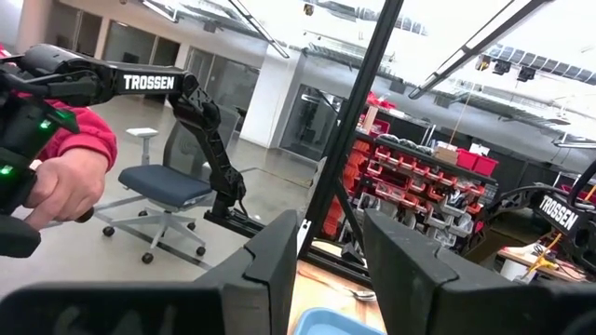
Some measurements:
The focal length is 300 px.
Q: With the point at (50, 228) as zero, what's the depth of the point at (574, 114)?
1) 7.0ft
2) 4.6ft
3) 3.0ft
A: 1
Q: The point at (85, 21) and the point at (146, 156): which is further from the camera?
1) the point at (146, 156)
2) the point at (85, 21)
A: 2
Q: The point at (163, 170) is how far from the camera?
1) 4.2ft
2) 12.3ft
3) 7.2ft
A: 3
